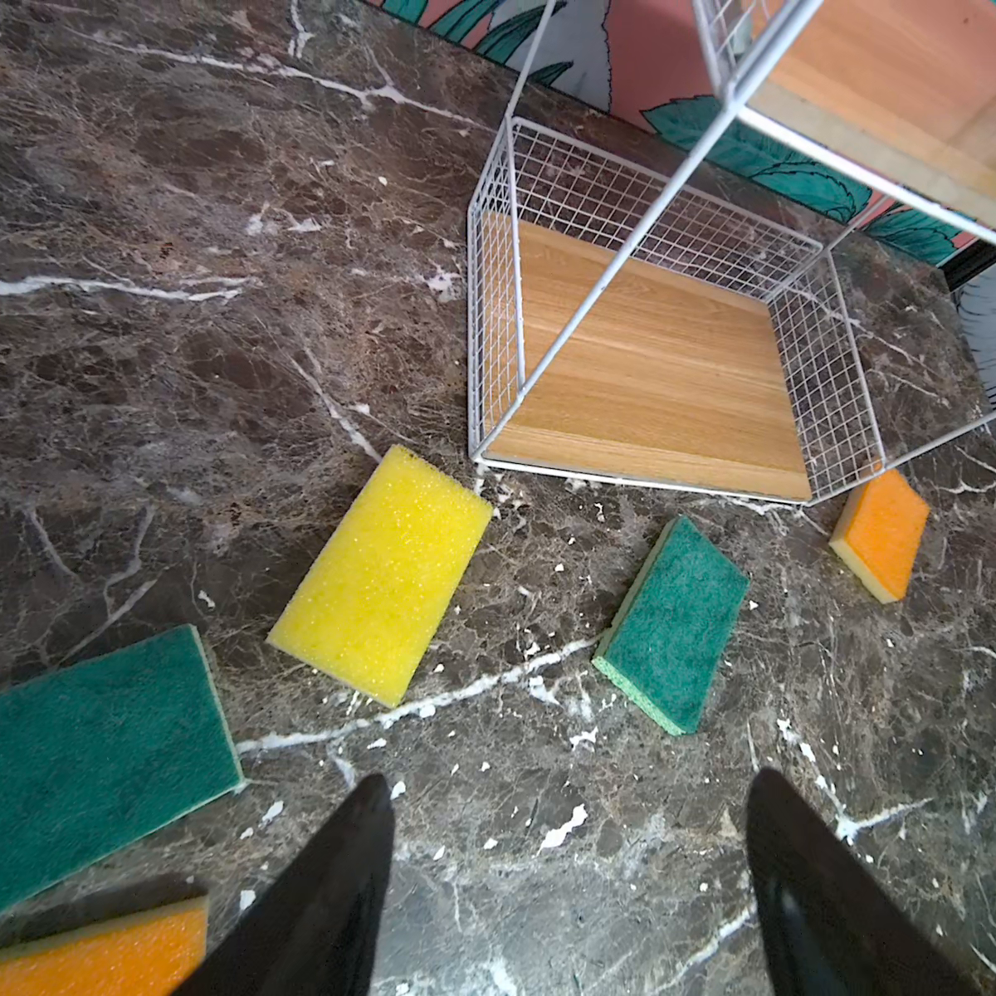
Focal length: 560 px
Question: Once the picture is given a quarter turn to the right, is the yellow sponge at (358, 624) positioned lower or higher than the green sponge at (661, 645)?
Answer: Higher

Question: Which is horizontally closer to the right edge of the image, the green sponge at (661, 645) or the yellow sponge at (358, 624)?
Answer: The green sponge

